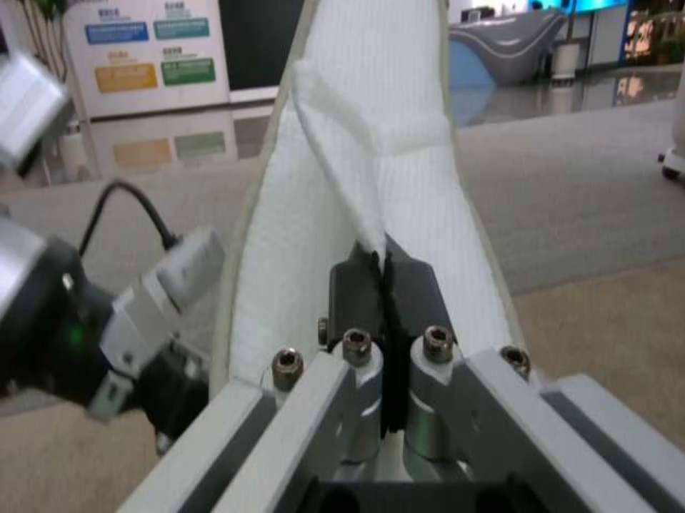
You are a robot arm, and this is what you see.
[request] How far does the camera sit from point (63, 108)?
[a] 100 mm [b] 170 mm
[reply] b
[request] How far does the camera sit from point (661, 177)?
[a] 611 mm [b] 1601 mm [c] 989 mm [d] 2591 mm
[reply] b
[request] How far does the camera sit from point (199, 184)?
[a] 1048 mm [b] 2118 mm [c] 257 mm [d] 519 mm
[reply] b
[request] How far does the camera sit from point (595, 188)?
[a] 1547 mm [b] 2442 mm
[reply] a
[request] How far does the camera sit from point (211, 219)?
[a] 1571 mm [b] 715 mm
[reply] a
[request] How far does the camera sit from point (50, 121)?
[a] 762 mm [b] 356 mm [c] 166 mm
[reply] c
